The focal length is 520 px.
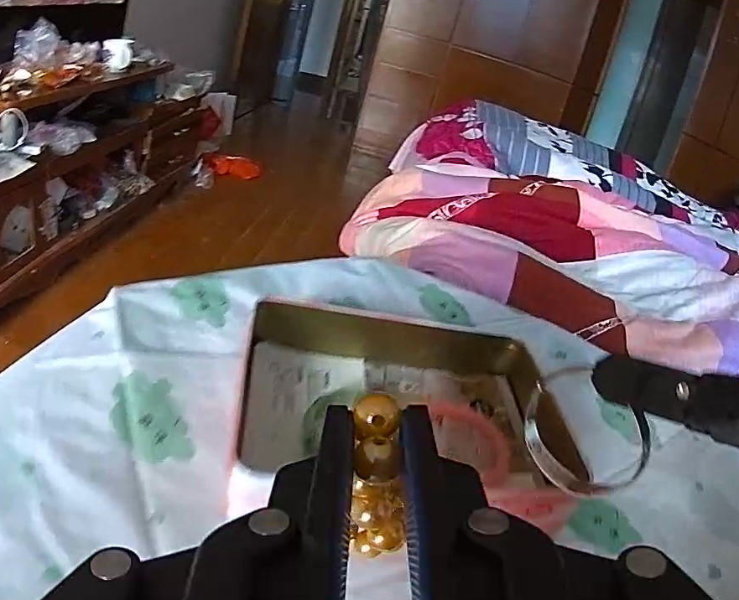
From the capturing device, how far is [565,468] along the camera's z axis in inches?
11.30

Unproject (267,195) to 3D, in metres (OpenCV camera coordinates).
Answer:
(-0.458, -0.465, 2.247)

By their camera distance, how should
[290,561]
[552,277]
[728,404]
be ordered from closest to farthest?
1. [290,561]
2. [728,404]
3. [552,277]

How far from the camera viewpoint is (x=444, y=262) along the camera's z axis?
704 mm

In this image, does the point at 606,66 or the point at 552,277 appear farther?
the point at 606,66

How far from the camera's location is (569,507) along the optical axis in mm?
262

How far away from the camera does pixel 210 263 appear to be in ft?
5.336

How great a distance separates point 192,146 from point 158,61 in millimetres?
527

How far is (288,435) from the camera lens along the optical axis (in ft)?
0.993

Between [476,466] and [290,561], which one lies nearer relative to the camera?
[290,561]

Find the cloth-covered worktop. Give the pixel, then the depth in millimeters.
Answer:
[31, 448], 226 millimeters

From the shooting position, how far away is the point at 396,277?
1.604ft

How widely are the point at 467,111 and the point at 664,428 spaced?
1636 millimetres

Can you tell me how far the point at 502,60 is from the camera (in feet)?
9.224

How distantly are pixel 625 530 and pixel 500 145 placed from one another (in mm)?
1237

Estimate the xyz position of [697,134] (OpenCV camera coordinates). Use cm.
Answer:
(211.5, -105.5, 271.4)

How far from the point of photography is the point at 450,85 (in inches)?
115.82

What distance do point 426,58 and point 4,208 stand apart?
8.474 ft
